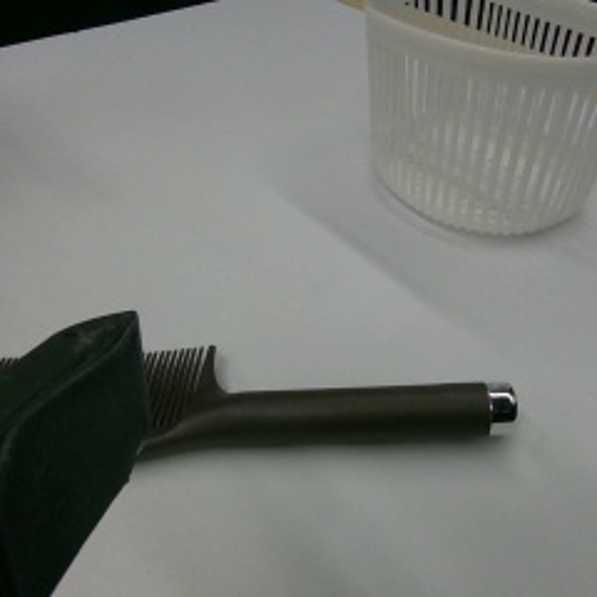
the handle near (x=334, y=416) width (real) - 1.8 cm
the handle near (x=334, y=416) real-world length - 11.5 cm
the basket near (x=503, y=78) to the handle near (x=334, y=416) dist - 14.6 cm
the comb near (x=202, y=416) camera range - 18.8 cm
the basket camera range - 21.3 cm
measured depth of the handle near (x=334, y=416) - 18.4 cm
